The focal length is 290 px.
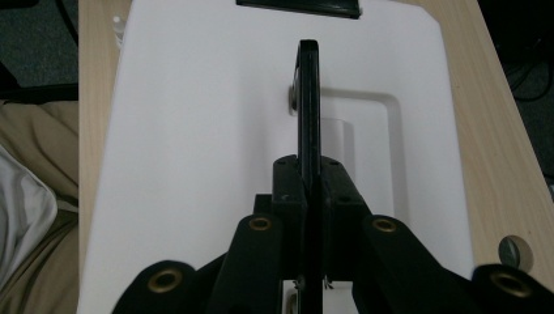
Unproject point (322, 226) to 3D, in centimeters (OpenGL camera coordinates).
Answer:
(1.4, -2.1, -8.7)

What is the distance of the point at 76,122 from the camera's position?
1.346ft

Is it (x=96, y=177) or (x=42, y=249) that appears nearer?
(x=96, y=177)

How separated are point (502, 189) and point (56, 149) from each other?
63.1cm

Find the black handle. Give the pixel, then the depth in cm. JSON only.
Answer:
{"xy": [309, 92], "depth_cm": 10.2}

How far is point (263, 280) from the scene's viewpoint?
0.054m

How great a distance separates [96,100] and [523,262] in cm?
59.2

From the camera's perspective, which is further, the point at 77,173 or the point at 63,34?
the point at 63,34

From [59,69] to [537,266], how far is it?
4.530 ft

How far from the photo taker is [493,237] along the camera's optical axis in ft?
1.222

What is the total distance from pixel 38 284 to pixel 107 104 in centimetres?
24.6

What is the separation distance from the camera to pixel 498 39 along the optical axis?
114.7 centimetres

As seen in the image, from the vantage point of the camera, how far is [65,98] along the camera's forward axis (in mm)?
482

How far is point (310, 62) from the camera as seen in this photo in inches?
4.14

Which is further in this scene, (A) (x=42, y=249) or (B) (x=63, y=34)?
(B) (x=63, y=34)

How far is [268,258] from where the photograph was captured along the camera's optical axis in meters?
0.060

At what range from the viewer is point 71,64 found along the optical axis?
1.029 m

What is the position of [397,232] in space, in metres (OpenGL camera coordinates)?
(0.029, -0.018, -0.069)
